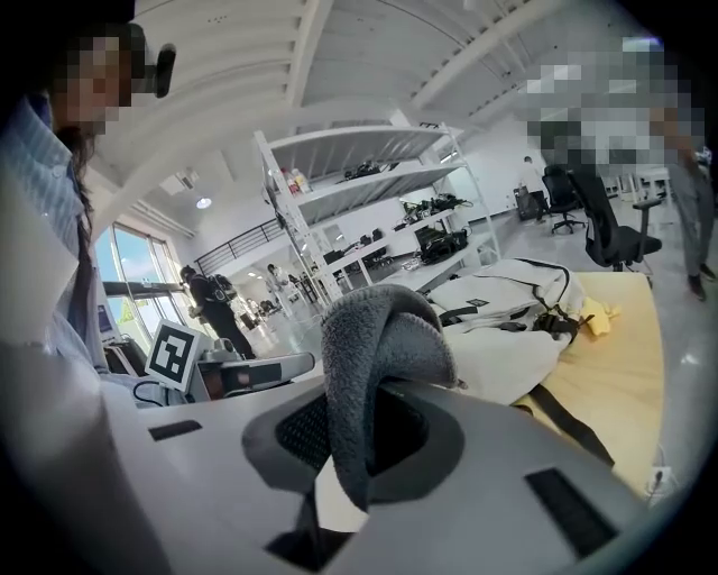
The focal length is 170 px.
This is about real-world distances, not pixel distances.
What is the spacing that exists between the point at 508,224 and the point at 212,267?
9505 millimetres

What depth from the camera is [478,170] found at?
11.820 ft

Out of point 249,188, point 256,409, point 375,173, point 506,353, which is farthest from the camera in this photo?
point 249,188

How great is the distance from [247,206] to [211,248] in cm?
206.0

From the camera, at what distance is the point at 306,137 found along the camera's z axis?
84.4 centimetres

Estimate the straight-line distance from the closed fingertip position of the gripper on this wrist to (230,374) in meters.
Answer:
0.14

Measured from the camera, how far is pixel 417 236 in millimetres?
4307

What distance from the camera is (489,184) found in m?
3.59

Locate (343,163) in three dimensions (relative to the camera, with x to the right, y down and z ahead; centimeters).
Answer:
(-13.5, -123.9, 141.0)

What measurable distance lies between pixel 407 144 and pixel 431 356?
2159mm

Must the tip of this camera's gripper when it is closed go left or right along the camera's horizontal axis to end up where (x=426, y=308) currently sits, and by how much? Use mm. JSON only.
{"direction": "right", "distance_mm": 50}

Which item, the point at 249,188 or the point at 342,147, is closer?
the point at 342,147

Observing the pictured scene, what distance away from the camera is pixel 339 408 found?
71 mm

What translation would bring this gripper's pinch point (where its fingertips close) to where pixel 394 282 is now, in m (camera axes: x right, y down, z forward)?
(0.322, -0.130, 1.334)

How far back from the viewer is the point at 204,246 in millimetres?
4860

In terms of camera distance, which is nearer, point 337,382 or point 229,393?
point 337,382

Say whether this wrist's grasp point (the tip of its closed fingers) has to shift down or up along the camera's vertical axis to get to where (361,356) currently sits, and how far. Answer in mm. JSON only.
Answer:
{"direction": "up", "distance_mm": 23}

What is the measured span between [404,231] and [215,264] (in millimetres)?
7002

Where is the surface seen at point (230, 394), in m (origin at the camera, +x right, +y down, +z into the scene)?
(-0.137, 0.111, 0.140)

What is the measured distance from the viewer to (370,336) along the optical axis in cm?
7.7

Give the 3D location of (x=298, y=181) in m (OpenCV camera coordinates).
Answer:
(-0.344, -0.644, 0.861)

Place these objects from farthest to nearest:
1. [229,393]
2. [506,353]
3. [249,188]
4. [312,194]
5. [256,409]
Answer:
[249,188]
[312,194]
[506,353]
[229,393]
[256,409]

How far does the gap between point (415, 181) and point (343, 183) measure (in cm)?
99.5

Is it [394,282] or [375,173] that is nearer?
[375,173]

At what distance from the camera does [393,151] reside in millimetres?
1508

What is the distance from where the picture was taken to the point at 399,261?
185.14 inches

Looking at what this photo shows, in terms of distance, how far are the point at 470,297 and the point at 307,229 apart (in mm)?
828
